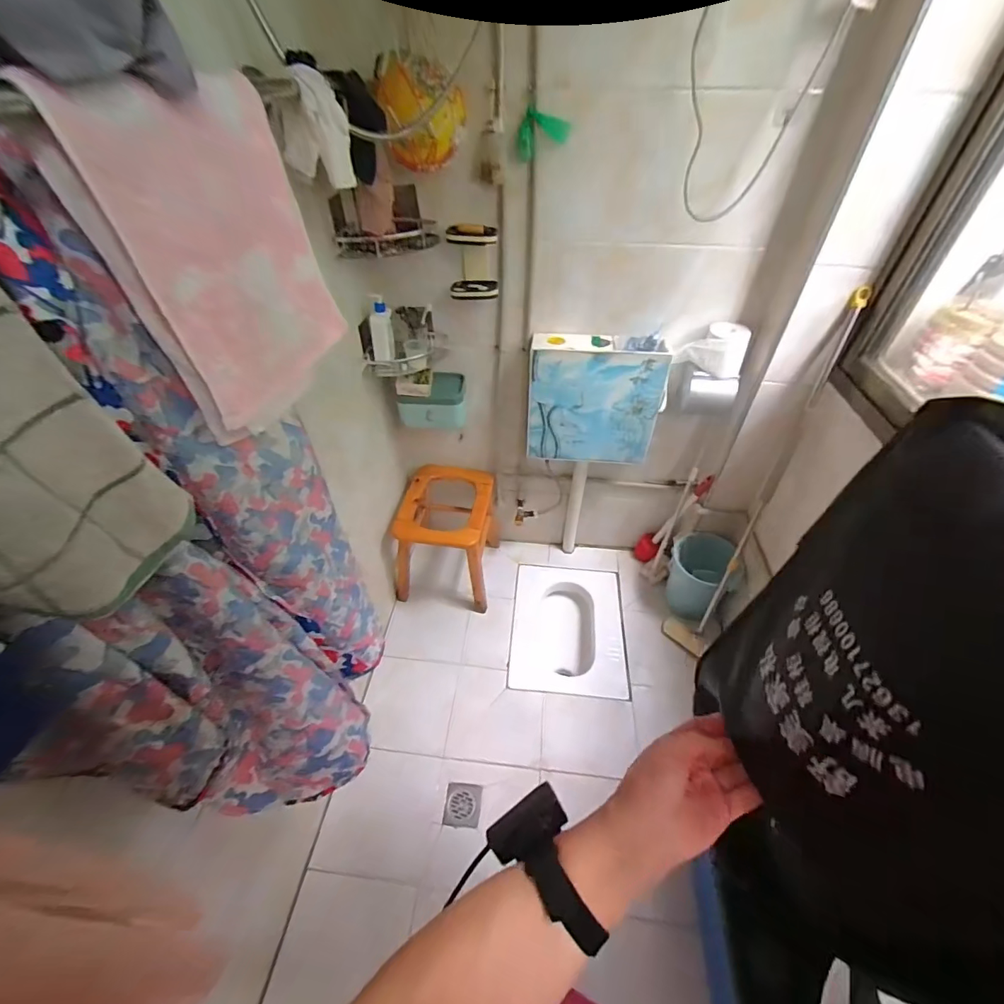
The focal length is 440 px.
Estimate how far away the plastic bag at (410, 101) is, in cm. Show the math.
Endpoints: (420, 55), (420, 172)
Real span ≈ 20.8 cm
Span in the image = 172 - 55 = 117 px
Depth = focal length · real span / span in the image = 440 · 20.8 / 117 = 78.2 cm
